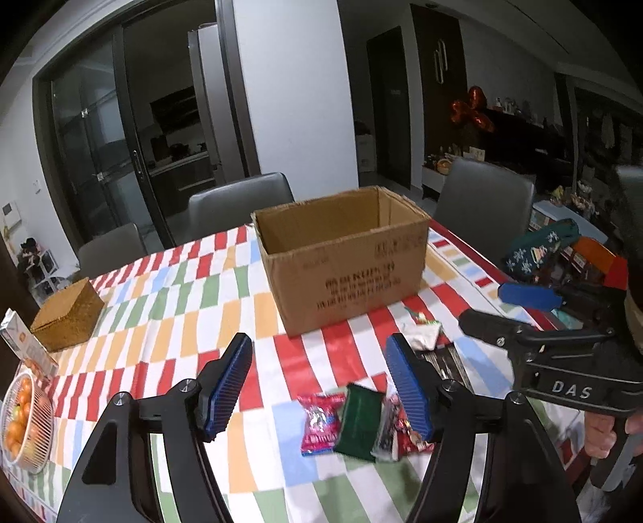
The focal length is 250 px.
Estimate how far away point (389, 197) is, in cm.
40.2
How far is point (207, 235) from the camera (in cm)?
78.2
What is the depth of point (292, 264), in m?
0.287
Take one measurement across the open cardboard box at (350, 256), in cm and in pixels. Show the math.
Real size ≈ 20.6 cm
Opposite edges: (333, 194), (366, 313)
Apparent size = sqrt((366 - 333)^2 + (313 - 194)^2) = 123 px
